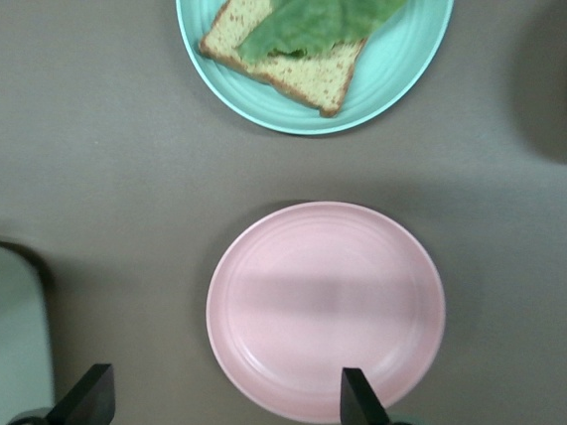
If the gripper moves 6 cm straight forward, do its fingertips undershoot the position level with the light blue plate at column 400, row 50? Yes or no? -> Yes
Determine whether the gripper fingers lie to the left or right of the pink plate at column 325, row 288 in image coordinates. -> Left
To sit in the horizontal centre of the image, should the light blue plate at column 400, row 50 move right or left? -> Left
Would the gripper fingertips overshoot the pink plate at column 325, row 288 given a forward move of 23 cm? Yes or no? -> Yes
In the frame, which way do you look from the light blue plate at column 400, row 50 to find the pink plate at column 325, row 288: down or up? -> Down
